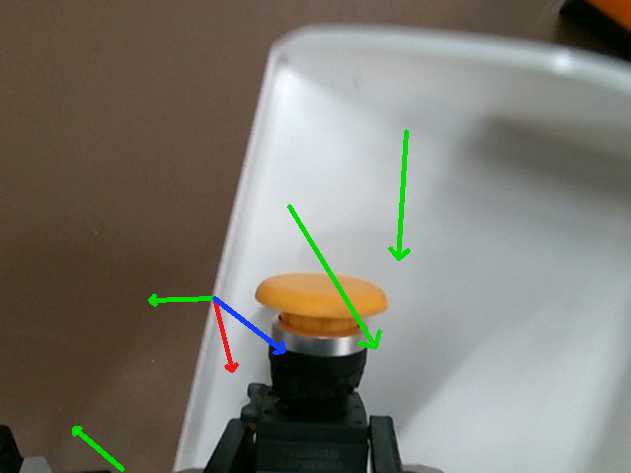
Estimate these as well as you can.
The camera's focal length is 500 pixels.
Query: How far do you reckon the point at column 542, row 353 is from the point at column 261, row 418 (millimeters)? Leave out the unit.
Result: 144
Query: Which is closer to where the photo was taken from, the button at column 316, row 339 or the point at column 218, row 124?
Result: button at column 316, row 339
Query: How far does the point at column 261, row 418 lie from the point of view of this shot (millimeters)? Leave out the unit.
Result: 139
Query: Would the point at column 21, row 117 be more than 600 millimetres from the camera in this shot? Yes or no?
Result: No.
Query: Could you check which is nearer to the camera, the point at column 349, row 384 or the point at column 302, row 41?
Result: point at column 349, row 384
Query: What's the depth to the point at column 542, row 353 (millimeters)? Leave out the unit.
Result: 219
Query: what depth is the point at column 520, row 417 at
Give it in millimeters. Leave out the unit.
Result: 221
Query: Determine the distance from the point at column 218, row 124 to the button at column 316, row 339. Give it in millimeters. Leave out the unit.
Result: 275
